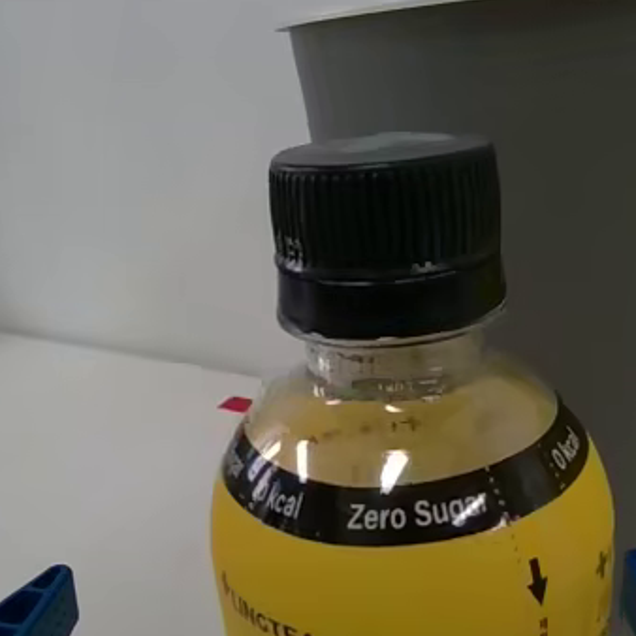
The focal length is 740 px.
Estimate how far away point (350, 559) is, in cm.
8.9
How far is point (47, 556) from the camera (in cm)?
36.8
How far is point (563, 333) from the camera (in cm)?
21.5
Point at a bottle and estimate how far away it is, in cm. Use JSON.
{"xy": [416, 578], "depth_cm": 8.8}
